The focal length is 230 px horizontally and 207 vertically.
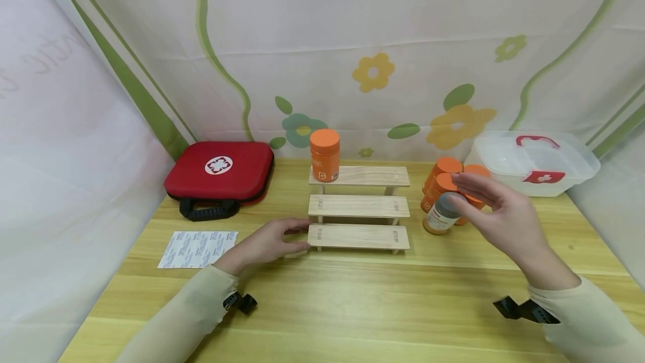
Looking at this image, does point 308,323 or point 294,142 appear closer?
point 308,323

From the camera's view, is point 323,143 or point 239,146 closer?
point 323,143

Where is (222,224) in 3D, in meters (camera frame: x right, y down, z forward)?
(-0.237, 0.111, 0.549)

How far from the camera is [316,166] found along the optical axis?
1.432ft

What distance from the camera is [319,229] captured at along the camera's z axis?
0.48 m

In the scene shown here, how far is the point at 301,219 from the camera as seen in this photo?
0.48 meters

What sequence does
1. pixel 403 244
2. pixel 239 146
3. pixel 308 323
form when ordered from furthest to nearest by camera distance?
pixel 239 146 → pixel 403 244 → pixel 308 323

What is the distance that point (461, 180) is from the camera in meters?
0.38

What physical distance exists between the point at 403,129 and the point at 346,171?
8.56 inches

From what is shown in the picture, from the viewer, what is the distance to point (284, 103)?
540mm

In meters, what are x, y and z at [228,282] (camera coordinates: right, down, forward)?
(-0.146, 0.172, 0.361)

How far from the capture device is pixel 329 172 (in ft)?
1.45

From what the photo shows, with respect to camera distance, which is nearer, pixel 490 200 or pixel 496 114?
pixel 490 200

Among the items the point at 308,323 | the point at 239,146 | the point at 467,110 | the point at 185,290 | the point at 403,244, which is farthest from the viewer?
the point at 239,146

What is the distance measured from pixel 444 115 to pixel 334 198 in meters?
0.34

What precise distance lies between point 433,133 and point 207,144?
2.005ft

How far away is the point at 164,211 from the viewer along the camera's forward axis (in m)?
0.58

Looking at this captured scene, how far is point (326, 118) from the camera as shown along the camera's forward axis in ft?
1.86

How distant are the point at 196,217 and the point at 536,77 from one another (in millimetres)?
798

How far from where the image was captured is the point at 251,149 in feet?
2.08

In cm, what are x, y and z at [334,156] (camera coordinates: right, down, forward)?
(2.1, -5.0, 41.9)

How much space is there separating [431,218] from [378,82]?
0.33 metres

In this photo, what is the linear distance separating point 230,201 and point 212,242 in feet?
0.34
